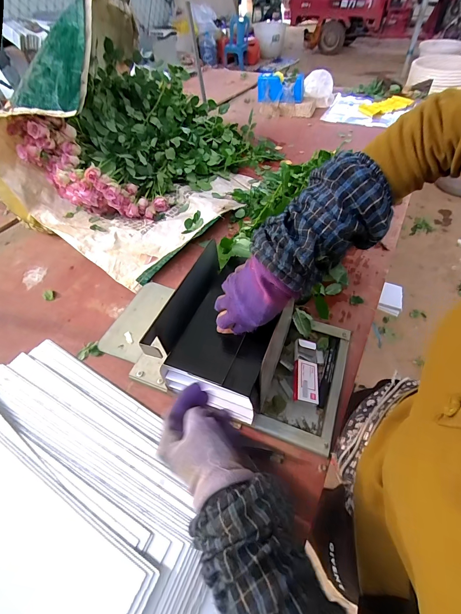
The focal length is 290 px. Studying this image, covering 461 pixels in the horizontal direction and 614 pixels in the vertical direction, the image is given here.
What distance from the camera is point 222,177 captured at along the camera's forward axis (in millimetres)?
890

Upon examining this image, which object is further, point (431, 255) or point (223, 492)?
point (431, 255)

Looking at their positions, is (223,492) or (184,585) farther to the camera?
(184,585)

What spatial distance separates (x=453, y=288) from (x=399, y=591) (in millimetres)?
1730

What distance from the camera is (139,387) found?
53.0cm

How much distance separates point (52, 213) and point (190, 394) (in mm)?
719

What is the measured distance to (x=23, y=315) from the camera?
2.127ft

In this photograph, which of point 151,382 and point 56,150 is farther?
point 56,150

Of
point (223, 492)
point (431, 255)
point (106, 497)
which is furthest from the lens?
point (431, 255)

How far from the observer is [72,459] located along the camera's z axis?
1.384ft

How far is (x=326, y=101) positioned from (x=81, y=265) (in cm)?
129.1

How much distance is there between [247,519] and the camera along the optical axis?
25.9 cm

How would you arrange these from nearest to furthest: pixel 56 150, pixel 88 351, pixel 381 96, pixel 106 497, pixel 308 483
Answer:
1. pixel 106 497
2. pixel 308 483
3. pixel 88 351
4. pixel 56 150
5. pixel 381 96

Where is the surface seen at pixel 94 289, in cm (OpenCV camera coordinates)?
(-30.2, -4.3, 67.6)

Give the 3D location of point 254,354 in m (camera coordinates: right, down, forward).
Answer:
(0.036, 0.067, 0.435)

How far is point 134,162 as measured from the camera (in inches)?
30.98

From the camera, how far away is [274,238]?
1.067ft

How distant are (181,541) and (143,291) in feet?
1.384

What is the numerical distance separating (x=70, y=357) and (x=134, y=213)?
0.404 metres

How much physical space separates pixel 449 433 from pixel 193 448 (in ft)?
0.711

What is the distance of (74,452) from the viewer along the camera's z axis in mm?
430

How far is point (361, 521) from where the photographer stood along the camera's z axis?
1.115 feet

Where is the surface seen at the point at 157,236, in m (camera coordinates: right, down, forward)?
(-0.182, -0.182, 0.746)
